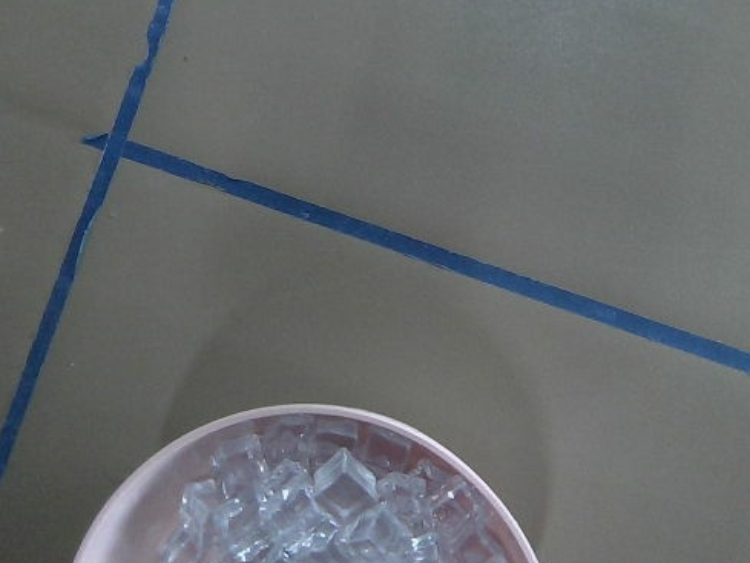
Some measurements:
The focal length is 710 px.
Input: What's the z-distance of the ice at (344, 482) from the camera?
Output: 31.1 centimeters or so.
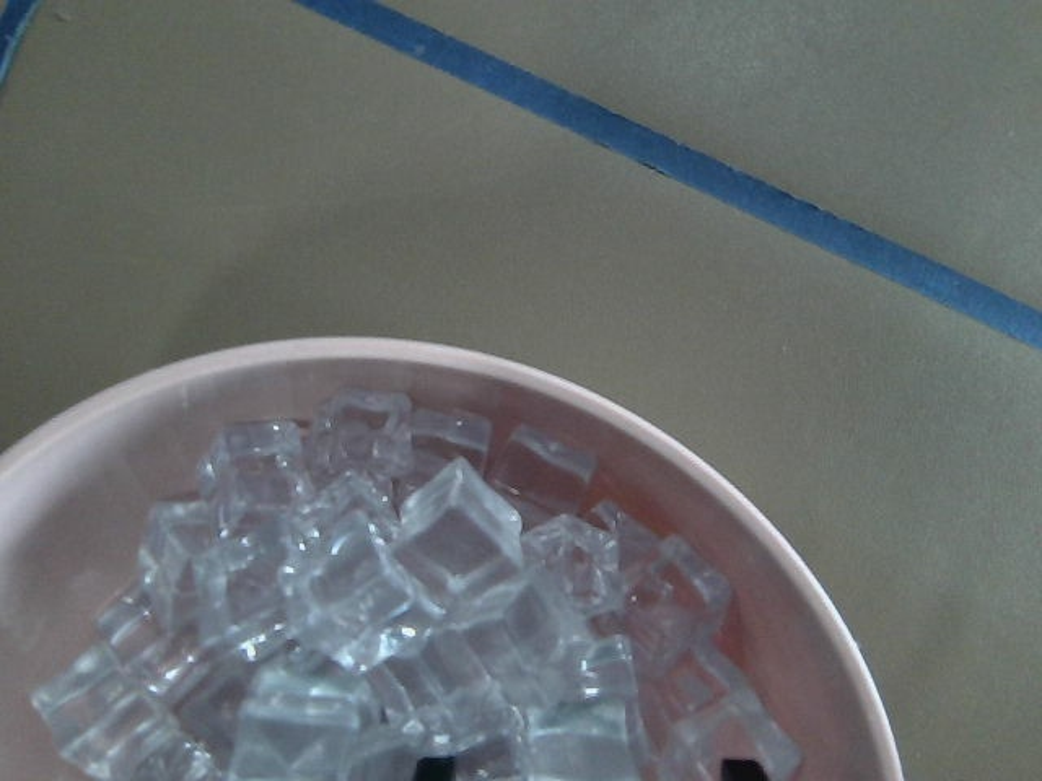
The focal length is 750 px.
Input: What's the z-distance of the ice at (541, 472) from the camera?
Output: 18.6 centimeters or so.
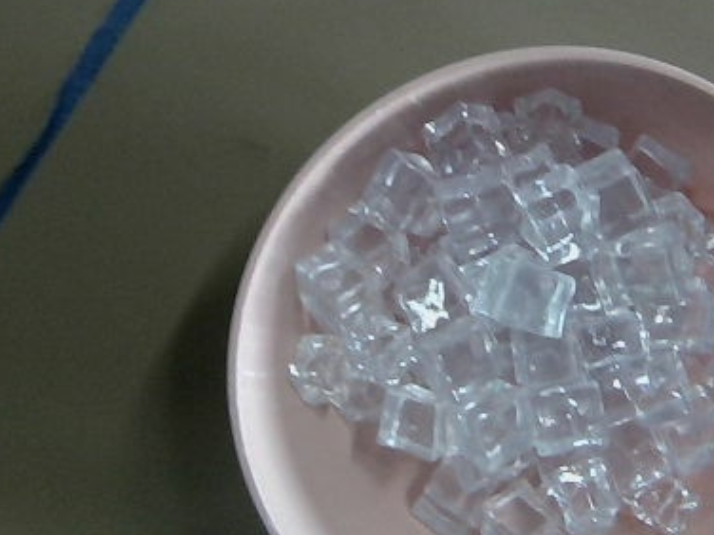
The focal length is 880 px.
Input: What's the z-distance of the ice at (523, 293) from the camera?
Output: 27.9 centimeters or so.
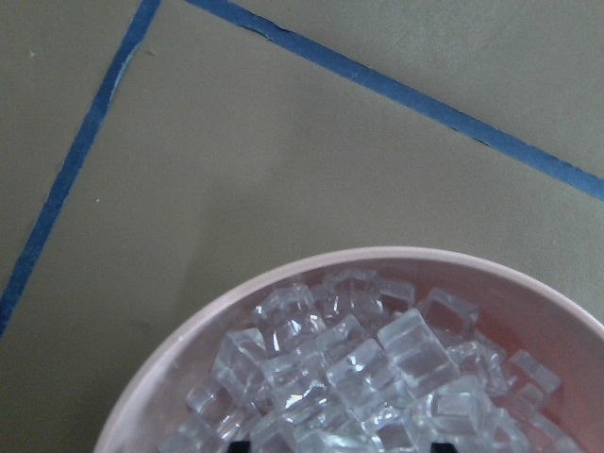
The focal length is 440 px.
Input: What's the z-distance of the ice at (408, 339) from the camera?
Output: 17.2 centimeters or so.
